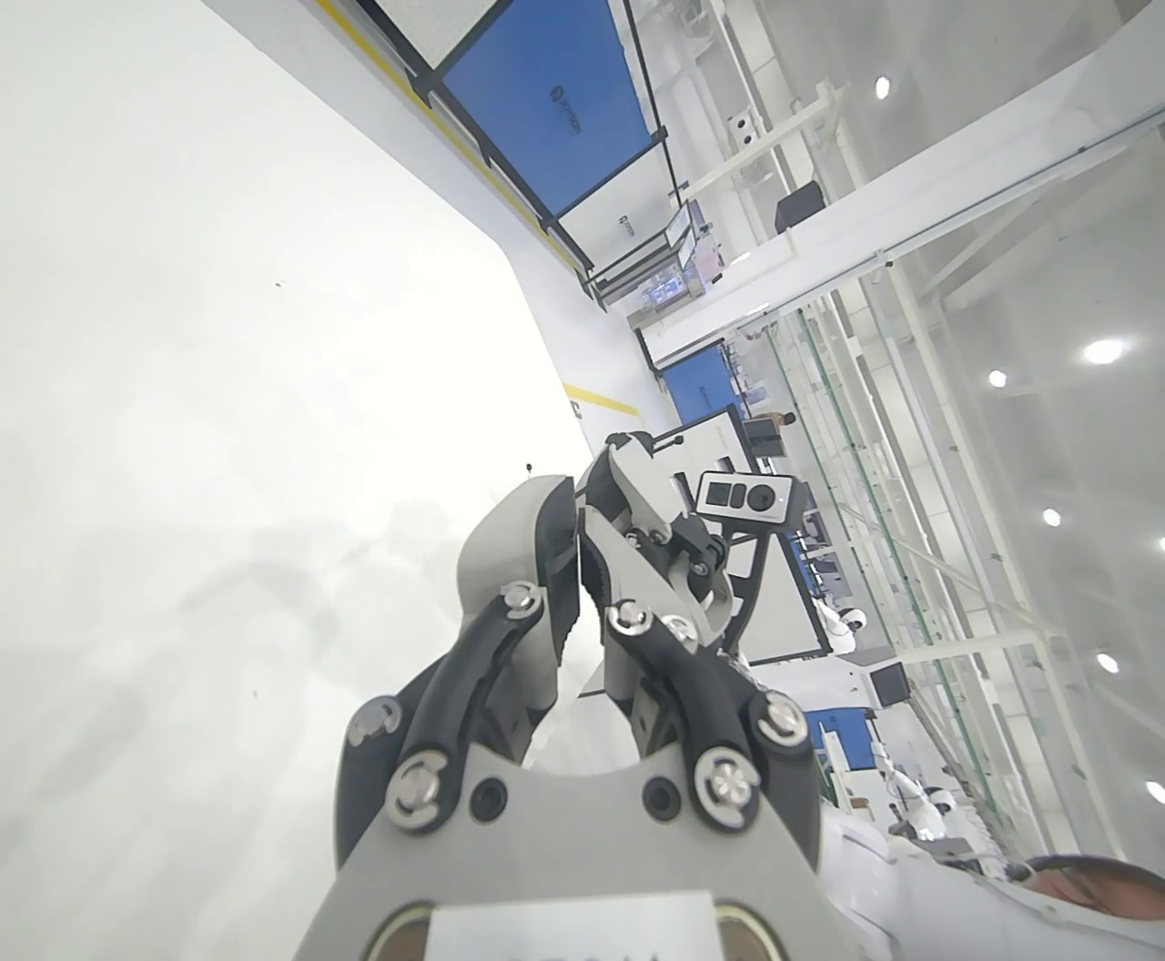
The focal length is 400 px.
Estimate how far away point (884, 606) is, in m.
3.980
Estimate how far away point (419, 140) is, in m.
1.673
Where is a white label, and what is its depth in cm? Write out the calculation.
Position in the image: (637, 925)
Endpoints: (430, 926), (715, 926)
Span in pixels = 715 - 430 = 285 px
True span ≈ 3.3 cm
Distance = focal length · true span / span in pixels = 400 · 3.3 / 285 = 4.6 cm
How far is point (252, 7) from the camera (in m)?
1.128
